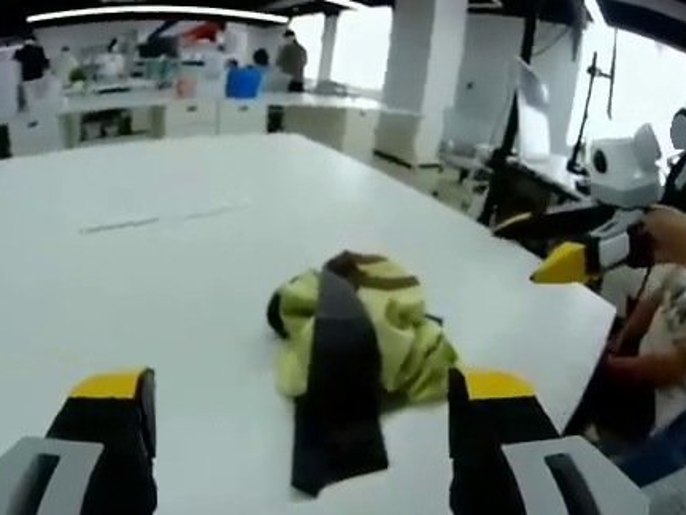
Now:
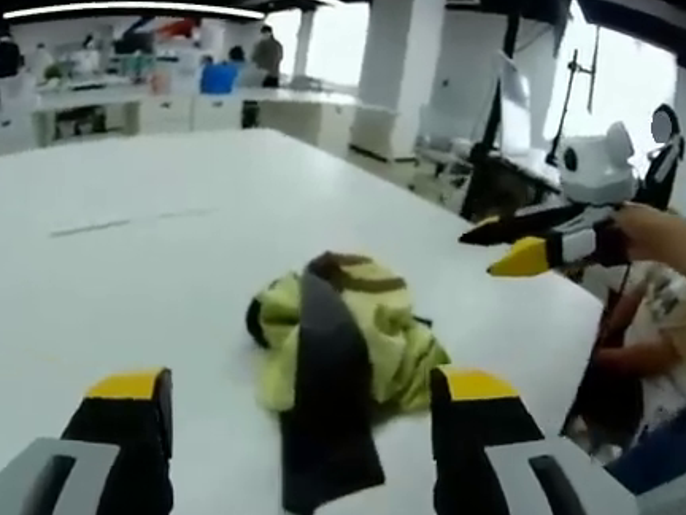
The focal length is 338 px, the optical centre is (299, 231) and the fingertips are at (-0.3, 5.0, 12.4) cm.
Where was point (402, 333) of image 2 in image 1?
[412, 328]
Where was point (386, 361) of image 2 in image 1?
[395, 352]
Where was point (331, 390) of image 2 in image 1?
[343, 378]
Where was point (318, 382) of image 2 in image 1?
[331, 370]
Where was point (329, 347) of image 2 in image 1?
[341, 338]
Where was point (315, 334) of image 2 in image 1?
[328, 326]
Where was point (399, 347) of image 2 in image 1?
[408, 340]
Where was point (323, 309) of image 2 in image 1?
[339, 304]
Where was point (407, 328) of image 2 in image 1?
[418, 324]
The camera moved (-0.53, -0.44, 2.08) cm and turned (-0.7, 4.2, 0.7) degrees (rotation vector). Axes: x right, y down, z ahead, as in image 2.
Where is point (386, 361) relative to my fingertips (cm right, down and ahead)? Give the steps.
Same point in image 1: (395, 352)
Lens distortion: small
Without the rotation = (395, 352) rotated by (0.7, -4.2, -0.7) degrees = (370, 344)
Parallax in y = 344 - 361 = -17 px
Pixels from centre = 344 - 231 = 113 px
Depth = (focal length * move down - pixels from centre * move ahead) / parallax = (338 * (-0.44) - 113 * 2.08) / (-17) = (-148.72 - 235.04) / (-17) = -383.76 / (-17) = 22.6 cm
Right of the camera ~ 6.3 cm
Down from the camera ~ 9.4 cm
From the fingertips = (right, down, depth) - fingertips = (6.3, 9.4, 22.6) - (-0.3, 5.0, 12.4) = (6.6, 4.4, 10.2) cm
Between the fingers? no
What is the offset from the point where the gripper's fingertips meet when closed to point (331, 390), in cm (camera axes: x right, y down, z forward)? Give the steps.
Same point in image 1: (343, 378)
Lens distortion: too large to triangulate
Depth by eye ~ 20.1 cm
Right of the camera ~ 2.0 cm
Down from the camera ~ 10.3 cm
From the fingertips = (right, down, depth) - fingertips = (2.0, 10.3, 20.1) - (-0.3, 5.0, 12.4) = (2.3, 5.3, 7.7) cm
Between the fingers? no
